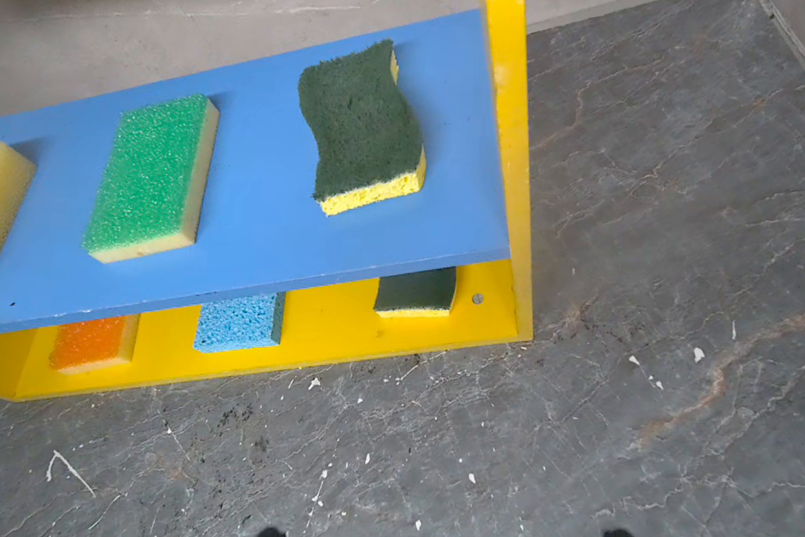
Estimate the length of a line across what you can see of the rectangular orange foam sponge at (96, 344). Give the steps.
True size ~ 7.9 cm
Opposite edges: (52, 352), (135, 338)
Apparent size = sqrt((135 - 52)**2 + (352 - 338)**2) = 84 px
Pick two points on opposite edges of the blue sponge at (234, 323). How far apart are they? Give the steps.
True size ~ 7.9 cm
Opposite edges: (197, 328), (282, 318)
Apparent size = sqrt((282 - 197)**2 + (328 - 318)**2) = 86 px
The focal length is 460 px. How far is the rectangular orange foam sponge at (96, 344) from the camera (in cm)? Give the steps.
Depth = focal length * true size / apparent size = 460 * 7.9 / 84 = 43.3 cm
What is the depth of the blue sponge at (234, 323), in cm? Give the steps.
Depth = focal length * true size / apparent size = 460 * 7.9 / 86 = 42.3 cm
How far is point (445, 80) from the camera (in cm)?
32.7
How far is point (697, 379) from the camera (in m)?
0.349
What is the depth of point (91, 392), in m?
0.446
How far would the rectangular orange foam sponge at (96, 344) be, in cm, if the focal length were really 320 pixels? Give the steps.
Depth = focal length * true size / apparent size = 320 * 7.9 / 84 = 30.1 cm
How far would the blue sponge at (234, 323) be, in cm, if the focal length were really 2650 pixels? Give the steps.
Depth = focal length * true size / apparent size = 2650 * 7.9 / 86 = 243.4 cm
